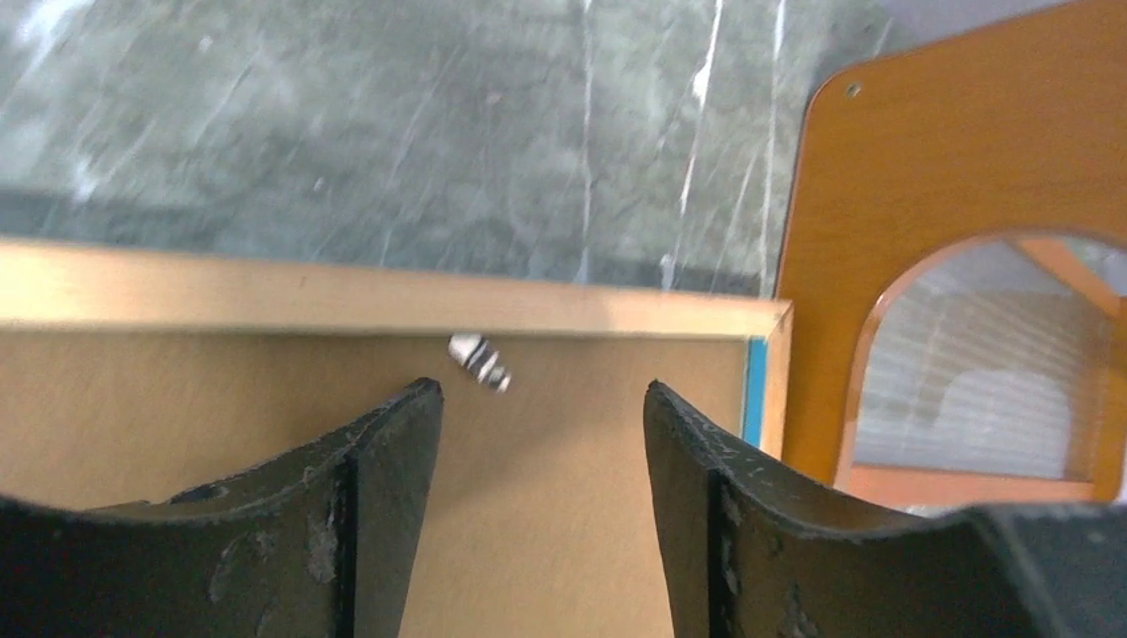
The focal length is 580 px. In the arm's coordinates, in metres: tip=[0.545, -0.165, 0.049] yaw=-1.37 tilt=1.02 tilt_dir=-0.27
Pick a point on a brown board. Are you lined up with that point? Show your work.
Brown board: at (142, 412)
Spot straight below the gripper: (486, 378)
Gap right in the image: about -0.084 m
Gap up in the image: about -0.002 m
Image right, in the arm's axes = (cos(yaw), sin(yaw)) = (cos(-1.37), sin(-1.37)) = (0.199, -0.980)
Image up, in the arm's axes = (-sin(yaw), cos(yaw)) = (0.980, 0.199)
Move = gap right * image right + gap up * image up = -0.084 * (0.199, -0.980) + (-0.002) * (0.980, 0.199) = (-0.019, 0.082) m
New position = tip + move = (0.545, -0.165) + (-0.019, 0.082) = (0.526, -0.083) m
Length of the move = sqrt((-0.019)^2 + 0.082^2) = 0.084 m
Lined up (within 0.02 m)? 0.084 >= 0.02, so no
